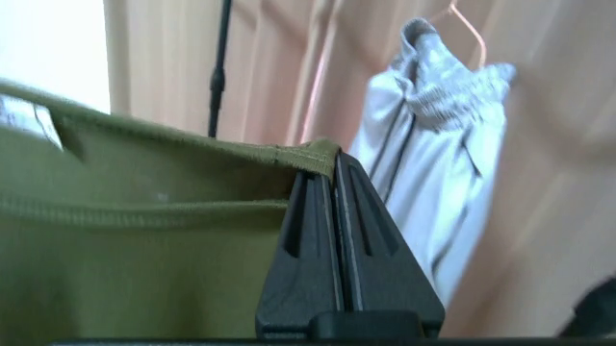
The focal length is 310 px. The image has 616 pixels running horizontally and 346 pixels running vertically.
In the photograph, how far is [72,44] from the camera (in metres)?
1.074

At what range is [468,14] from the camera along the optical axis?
0.430m

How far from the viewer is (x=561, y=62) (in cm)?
38.1

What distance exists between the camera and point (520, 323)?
20.01 inches

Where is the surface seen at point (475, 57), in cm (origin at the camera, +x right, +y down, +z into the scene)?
(24.3, -16.7, 44.5)

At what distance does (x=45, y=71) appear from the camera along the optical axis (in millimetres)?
1211

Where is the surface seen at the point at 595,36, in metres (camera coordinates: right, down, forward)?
(0.335, -0.159, 0.358)

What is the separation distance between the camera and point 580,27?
1.189 feet

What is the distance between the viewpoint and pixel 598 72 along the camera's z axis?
364 millimetres

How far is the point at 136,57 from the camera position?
95.8cm

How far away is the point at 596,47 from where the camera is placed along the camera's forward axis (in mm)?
359
